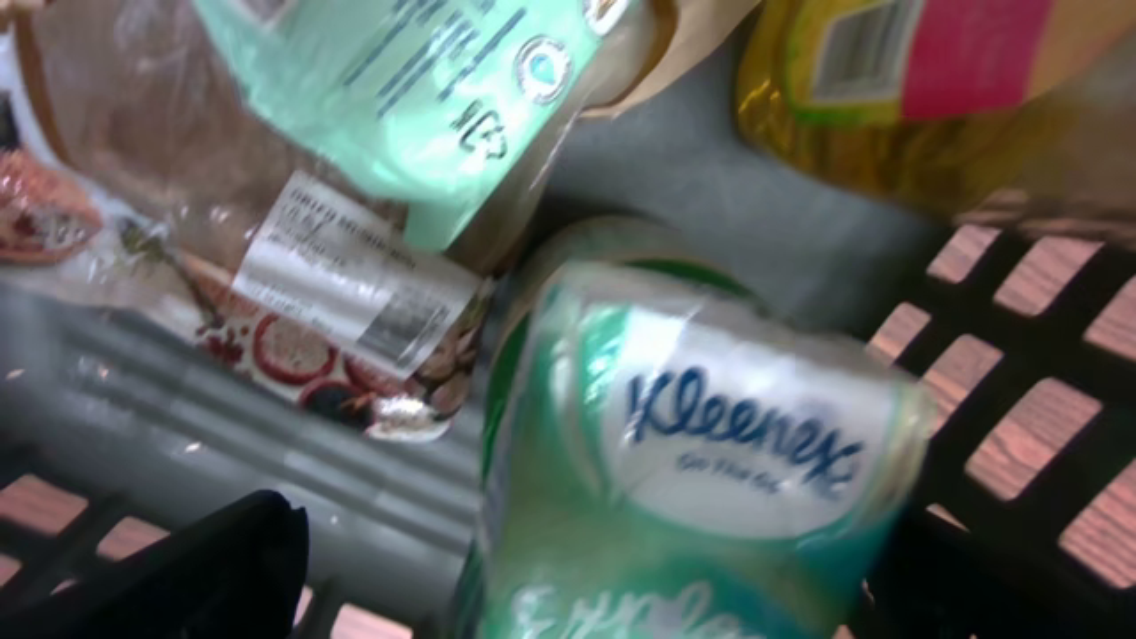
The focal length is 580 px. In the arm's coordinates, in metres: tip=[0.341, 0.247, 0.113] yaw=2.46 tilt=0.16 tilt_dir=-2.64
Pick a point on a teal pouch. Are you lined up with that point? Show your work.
Teal pouch: pixel (412, 87)
Spot straight below the gripper: (564, 524)
Offset right in the image: about -0.027 m
Offset up in the image: about 0.070 m
Image right, in the arm's axes = (cos(yaw), sin(yaw)) = (cos(2.46), sin(2.46)) = (-0.777, 0.630)
Image up, in the arm's axes = (-sin(yaw), cos(yaw)) = (-0.630, -0.777)
Move = offset right * image right + offset up * image up = -0.027 * (-0.777, 0.630) + 0.070 * (-0.630, -0.777) = (-0.023, -0.071) m
Goal = tip + move = (0.341, 0.247) + (-0.023, -0.071) = (0.318, 0.176) m
Length of the move = sqrt((-0.023)^2 + (-0.071)^2) = 0.075 m
Lined up (within 0.02 m)? 0.075 >= 0.02, so no
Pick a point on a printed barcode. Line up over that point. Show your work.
Printed barcode: pixel (412, 316)
Spot straight below the gripper: (564, 524)
Offset right in the image: about -0.035 m
Offset up in the image: about 0.018 m
Image right, in the arm's axes = (cos(yaw), sin(yaw)) = (cos(2.46), sin(2.46)) = (-0.777, 0.630)
Image up, in the arm's axes = (-sin(yaw), cos(yaw)) = (-0.630, -0.777)
Move = offset right * image right + offset up * image up = -0.035 * (-0.777, 0.630) + 0.018 * (-0.630, -0.777) = (0.016, -0.036) m
Goal = tip + move = (0.341, 0.247) + (0.016, -0.036) = (0.357, 0.211) m
Length of the move = sqrt(0.016^2 + (-0.036)^2) = 0.039 m
Already lined up (within 0.02 m)? 0.039 >= 0.02, so no
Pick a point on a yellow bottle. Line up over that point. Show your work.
Yellow bottle: pixel (929, 162)
Spot straight below the gripper: (564, 524)
Offset right in the image: about 0.060 m
Offset up in the image: about 0.058 m
Image right, in the arm's axes = (cos(yaw), sin(yaw)) = (cos(2.46), sin(2.46)) = (-0.777, 0.630)
Image up, in the arm's axes = (-sin(yaw), cos(yaw)) = (-0.630, -0.777)
Move = offset right * image right + offset up * image up = 0.060 * (-0.777, 0.630) + 0.058 * (-0.630, -0.777) = (-0.083, -0.007) m
Goal = tip + move = (0.341, 0.247) + (-0.083, -0.007) = (0.258, 0.240) m
Length of the move = sqrt((-0.083)^2 + (-0.007)^2) = 0.083 m
Already lined up (within 0.02 m)? 0.083 >= 0.02, so no
